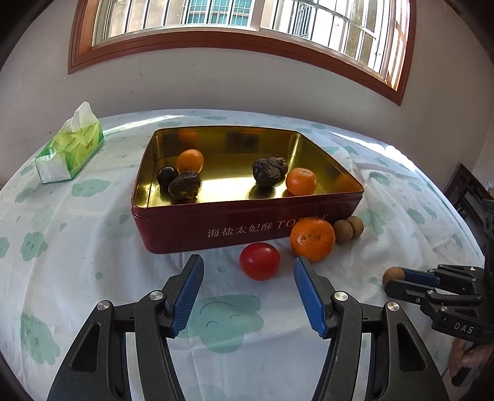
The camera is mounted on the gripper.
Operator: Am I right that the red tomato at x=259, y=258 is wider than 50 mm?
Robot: No
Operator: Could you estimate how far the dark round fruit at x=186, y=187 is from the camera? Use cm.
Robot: 18.7
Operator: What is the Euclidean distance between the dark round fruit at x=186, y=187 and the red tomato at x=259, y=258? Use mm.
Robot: 107
